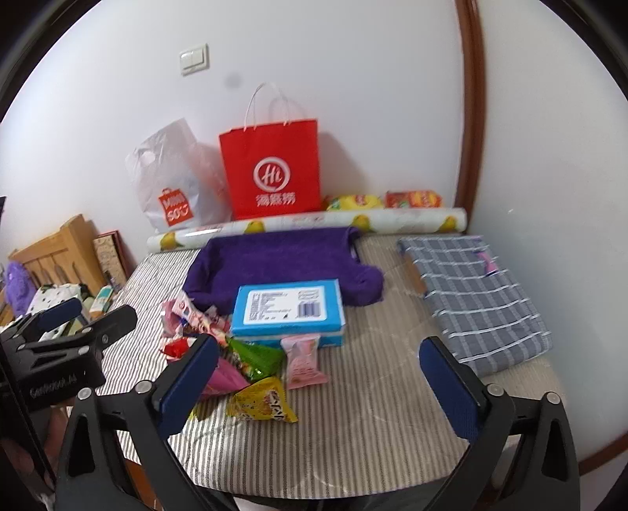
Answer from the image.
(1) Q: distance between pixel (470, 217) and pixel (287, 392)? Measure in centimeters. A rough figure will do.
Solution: 76
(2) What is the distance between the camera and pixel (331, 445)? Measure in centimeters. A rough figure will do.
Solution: 23
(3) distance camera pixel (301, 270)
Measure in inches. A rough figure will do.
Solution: 19
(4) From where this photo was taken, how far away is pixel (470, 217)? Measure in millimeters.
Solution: 688
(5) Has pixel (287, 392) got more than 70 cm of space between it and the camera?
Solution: no
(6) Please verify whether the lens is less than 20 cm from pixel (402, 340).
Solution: no
